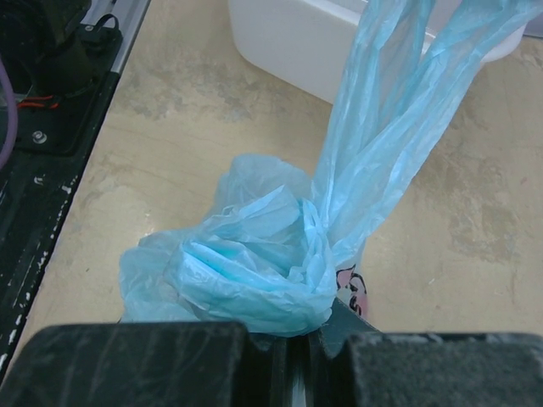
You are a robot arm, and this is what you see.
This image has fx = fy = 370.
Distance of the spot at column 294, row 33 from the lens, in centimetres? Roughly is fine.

39 centimeters.

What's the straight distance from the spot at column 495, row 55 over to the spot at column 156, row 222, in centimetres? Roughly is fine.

36 centimeters.

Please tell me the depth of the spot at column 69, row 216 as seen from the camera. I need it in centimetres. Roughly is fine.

39 centimeters.

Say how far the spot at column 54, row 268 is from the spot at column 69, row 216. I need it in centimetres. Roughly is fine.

5 centimeters.

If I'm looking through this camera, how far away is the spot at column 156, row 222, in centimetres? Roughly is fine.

39 centimeters.

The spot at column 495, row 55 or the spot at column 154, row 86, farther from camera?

The spot at column 154, row 86.

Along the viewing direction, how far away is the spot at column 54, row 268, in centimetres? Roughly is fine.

36 centimeters.

